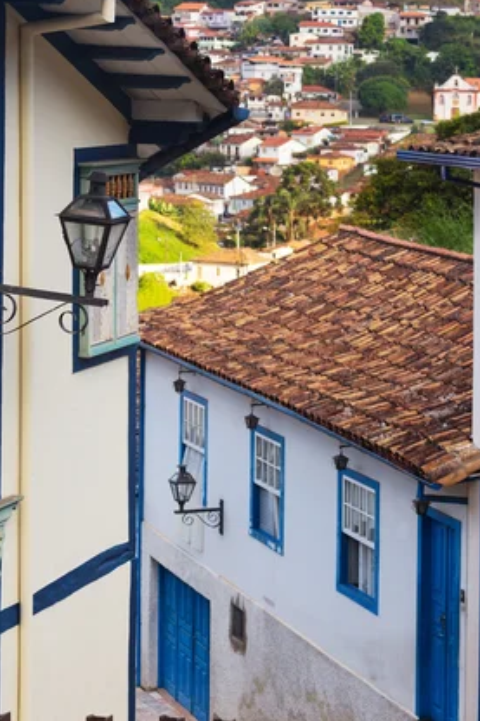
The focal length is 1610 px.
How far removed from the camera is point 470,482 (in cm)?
1223

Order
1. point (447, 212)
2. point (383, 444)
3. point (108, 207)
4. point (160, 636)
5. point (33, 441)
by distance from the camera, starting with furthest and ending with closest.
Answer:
1. point (447, 212)
2. point (160, 636)
3. point (383, 444)
4. point (33, 441)
5. point (108, 207)

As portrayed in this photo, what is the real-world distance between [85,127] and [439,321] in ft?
21.5

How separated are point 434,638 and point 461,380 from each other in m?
2.13

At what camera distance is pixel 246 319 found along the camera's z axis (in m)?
16.7

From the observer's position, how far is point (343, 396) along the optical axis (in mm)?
13553

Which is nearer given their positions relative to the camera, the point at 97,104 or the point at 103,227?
the point at 103,227

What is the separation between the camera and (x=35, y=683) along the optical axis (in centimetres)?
837

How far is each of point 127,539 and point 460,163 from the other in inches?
154

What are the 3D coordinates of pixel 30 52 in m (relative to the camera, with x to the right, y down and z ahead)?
(-1.03, -1.50, 7.87)

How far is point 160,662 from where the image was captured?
1860cm

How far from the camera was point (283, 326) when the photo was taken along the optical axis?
1608 centimetres

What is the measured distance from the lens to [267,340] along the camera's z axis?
15843mm

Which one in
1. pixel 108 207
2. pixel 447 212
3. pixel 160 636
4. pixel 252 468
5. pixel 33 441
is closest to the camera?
pixel 108 207

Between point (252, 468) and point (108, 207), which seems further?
point (252, 468)

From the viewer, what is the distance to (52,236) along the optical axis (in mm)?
8281

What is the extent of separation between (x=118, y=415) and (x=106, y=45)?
84.2 inches

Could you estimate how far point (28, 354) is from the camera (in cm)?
812

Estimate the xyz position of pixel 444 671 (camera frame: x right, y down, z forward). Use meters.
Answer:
(1.60, 2.43, 12.62)

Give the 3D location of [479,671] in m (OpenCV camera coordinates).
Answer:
(1.80, 2.34, 12.18)

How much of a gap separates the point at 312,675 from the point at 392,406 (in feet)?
9.90

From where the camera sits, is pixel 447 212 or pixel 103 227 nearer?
pixel 103 227

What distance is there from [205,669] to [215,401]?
300 centimetres
